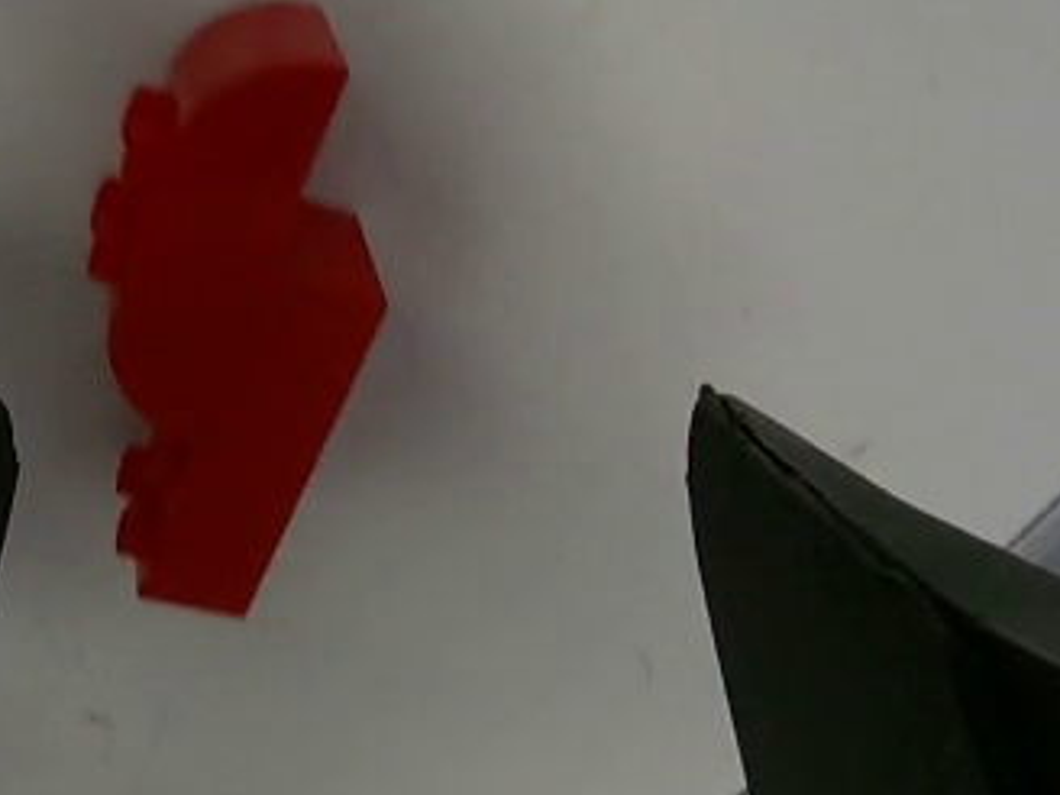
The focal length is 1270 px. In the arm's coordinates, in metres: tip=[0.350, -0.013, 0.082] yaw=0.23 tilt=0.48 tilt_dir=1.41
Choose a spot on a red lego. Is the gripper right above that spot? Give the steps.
Red lego: at (247, 286)
Where the gripper would land: (305, 270)
Offset right in the image ≈ -0.008 m
Offset up in the image ≈ -0.001 m
Image right, in the arm's axes = (cos(yaw), sin(yaw)) = (cos(0.23), sin(0.23)) = (0.974, 0.228)
Image up, in the arm's axes = (-sin(yaw), cos(yaw)) = (-0.228, 0.974)
Move = offset right * image right + offset up * image up = -0.008 * (0.974, 0.228) + (-0.001) * (-0.228, 0.974) = (-0.008, -0.003) m
New position = tip + move = (0.350, -0.013) + (-0.008, -0.003) = (0.342, -0.016) m
Length of the move = sqrt((-0.008)^2 + (-0.003)^2) = 0.009 m
Lined up (within 0.02 m)? 0.009 < 0.02, so yes
